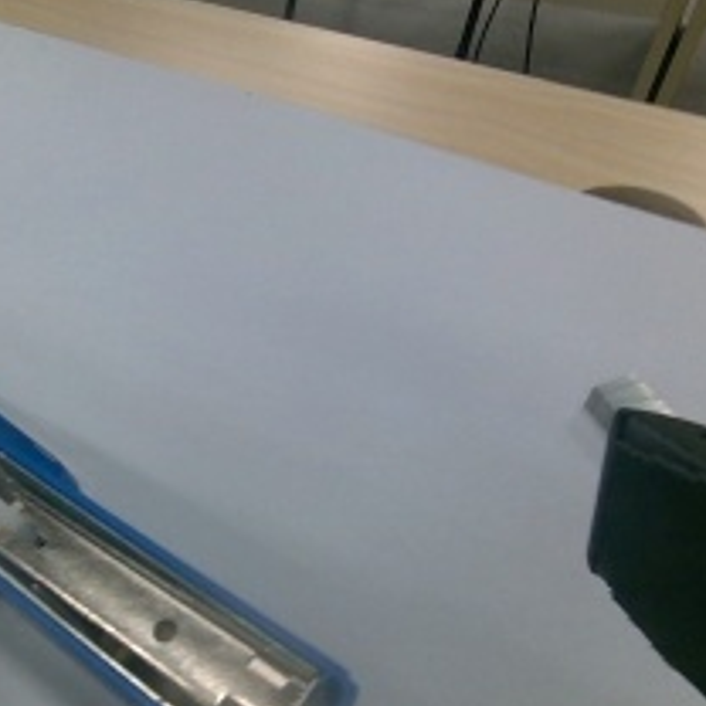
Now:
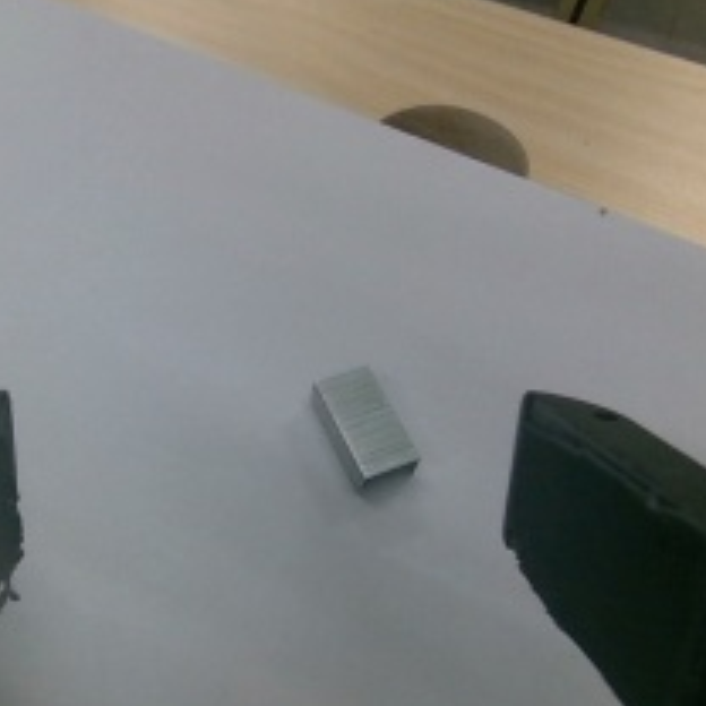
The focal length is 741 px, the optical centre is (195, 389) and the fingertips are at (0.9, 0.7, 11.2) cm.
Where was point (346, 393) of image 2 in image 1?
[618, 393]
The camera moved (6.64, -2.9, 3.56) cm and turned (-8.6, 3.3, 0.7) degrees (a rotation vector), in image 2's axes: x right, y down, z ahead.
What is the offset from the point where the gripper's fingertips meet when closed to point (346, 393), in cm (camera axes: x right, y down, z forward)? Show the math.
Same point in image 1: (618, 393)
Lens distortion: small
With the camera's turn undone = (618, 393) rotated by (8.6, -3.3, -0.7) degrees = (567, 278)
Shift in x = 567 − 346 = 221 px
Pixels from centre = 567 − 195 = 372 px
Depth = (focal length × move right − pixels from centre × move ahead) / shift = (741 × 6.64 − 372 × 3.56) / 221 = (4920.24 − 1324.32) / 221 = 3595.92 / 221 = 16.3 cm
Right of the camera = (x − centre x) × depth / focal length = (346 − 195) × 16.3 / 741 = 3.3 cm
Down from the camera = (y − centre y) × depth / focal length = (393 − 389) × 16.3 / 741 = 0.1 cm
Offset = (right, down, depth) − fingertips = (3.3, 0.1, 16.3) − (0.9, 0.7, 11.2) = (2.4, -0.6, 5.1) cm
Is that point where the fingertips would close? no
